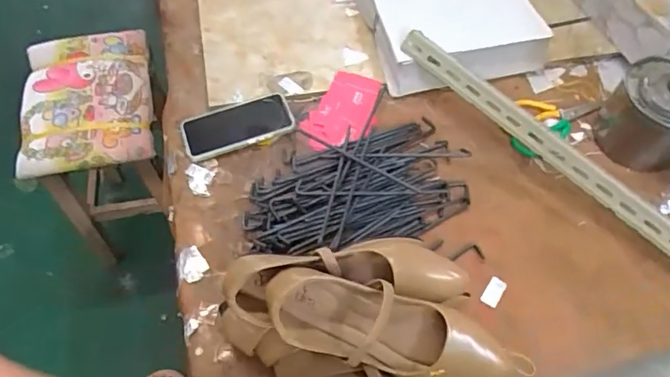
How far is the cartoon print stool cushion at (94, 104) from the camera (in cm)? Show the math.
Edge pixels: (85, 35), (84, 170)
Real size parallel to the image plane ~ 27.6 cm
Apparent size = sqrt((85 - 84)**2 + (170 - 35)**2) = 135 px
Focal length ~ 520 px
Depth = focal length * real size / apparent size = 520 * 27.6 / 135 = 106.3 cm
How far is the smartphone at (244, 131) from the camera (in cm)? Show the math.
Edge pixels: (183, 143), (290, 109)
Real size parallel to the image plane ~ 17.0 cm
Apparent size = sqrt((290 - 183)**2 + (143 - 109)**2) = 112 px
Depth = focal length * real size / apparent size = 520 * 17.0 / 112 = 78.9 cm
